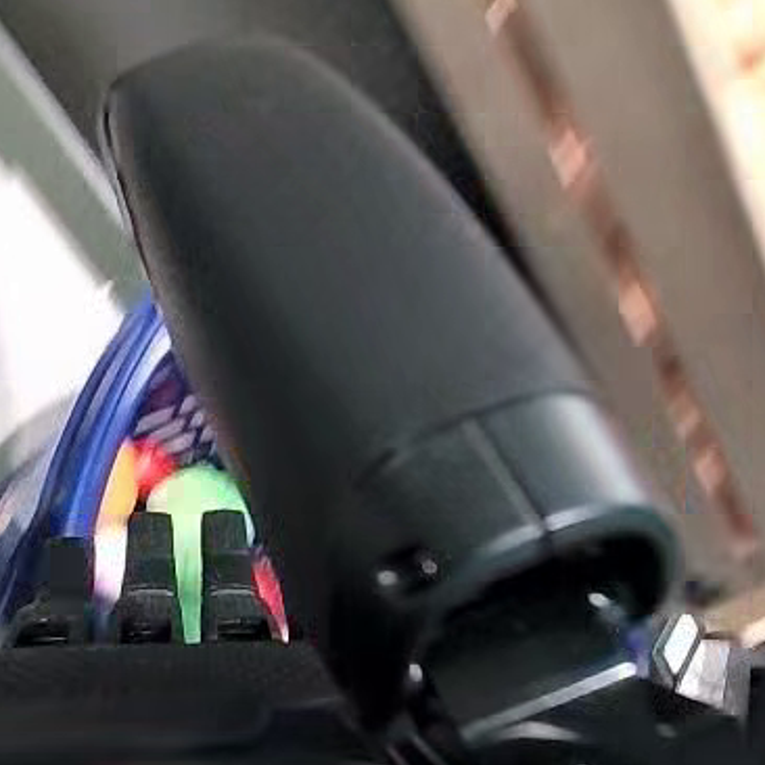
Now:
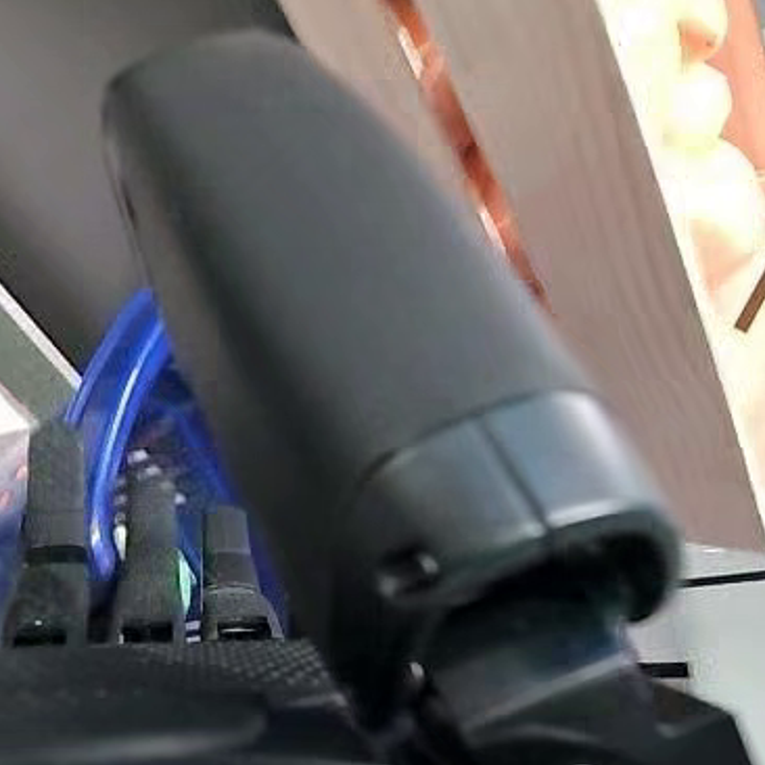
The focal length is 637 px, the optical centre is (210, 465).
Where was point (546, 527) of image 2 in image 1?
on the gripper
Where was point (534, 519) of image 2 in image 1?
on the gripper
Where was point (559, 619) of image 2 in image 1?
on the gripper
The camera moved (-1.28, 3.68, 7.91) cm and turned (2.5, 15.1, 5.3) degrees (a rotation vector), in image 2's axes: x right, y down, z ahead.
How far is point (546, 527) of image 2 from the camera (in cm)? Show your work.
Same point in image 1: it moves with the camera, so can't triangulate
Depth ≈ 5.1 cm
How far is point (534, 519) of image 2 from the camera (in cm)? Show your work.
Same point in image 1: it moves with the camera, so can't triangulate
Depth ≈ 5.1 cm
